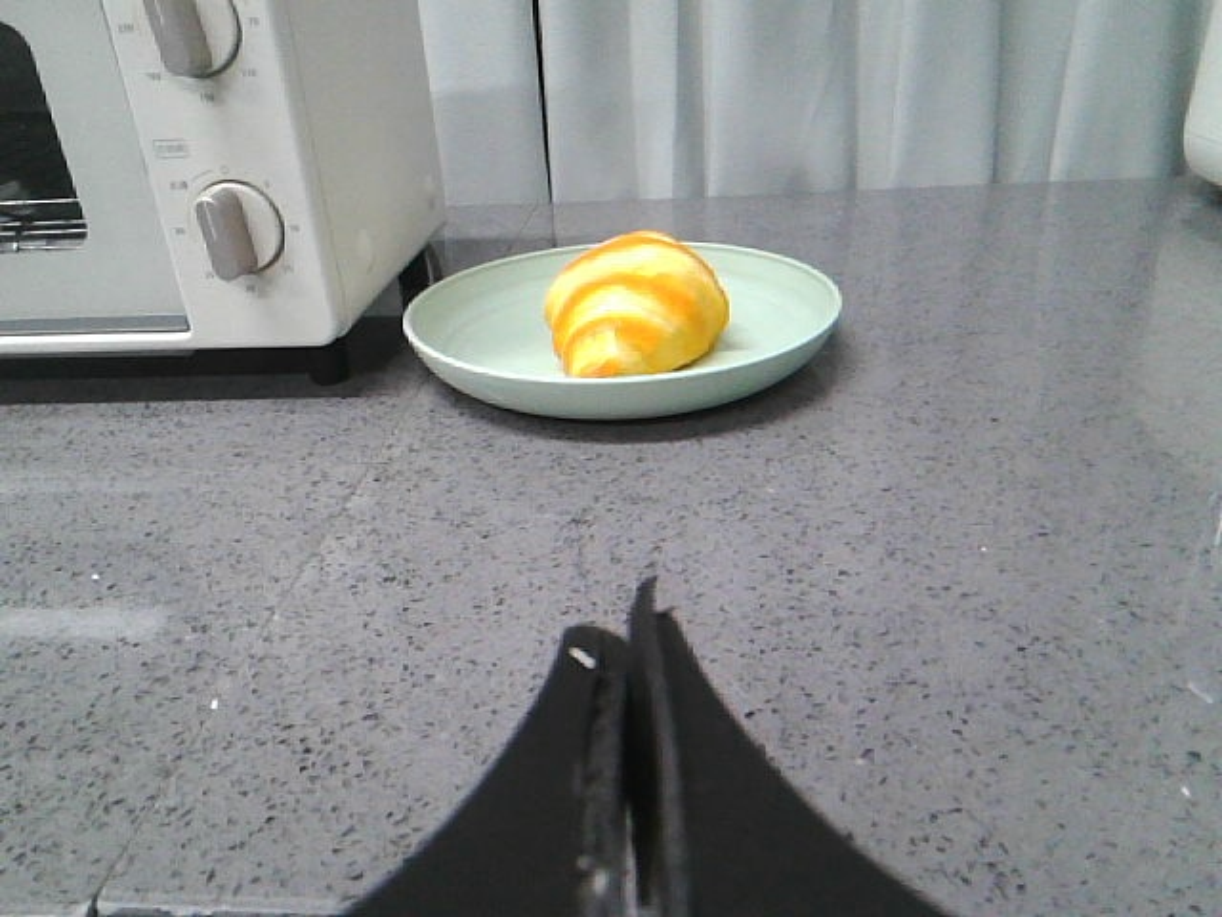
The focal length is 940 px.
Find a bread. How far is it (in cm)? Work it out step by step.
Pixel: (634, 304)
Endpoints: (550, 329), (721, 283)
Span in the image = √((721 − 550)² + (329 − 283)²) = 177 px
Real span ≈ 7.8 cm
Depth = focal length × real span ÷ span in the image = 940 × 7.8 ÷ 177 = 41.4 cm
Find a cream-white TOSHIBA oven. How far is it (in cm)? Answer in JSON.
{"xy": [346, 172], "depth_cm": 40.2}
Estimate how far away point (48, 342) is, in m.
0.390
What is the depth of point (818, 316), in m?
0.426
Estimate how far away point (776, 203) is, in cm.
70.7
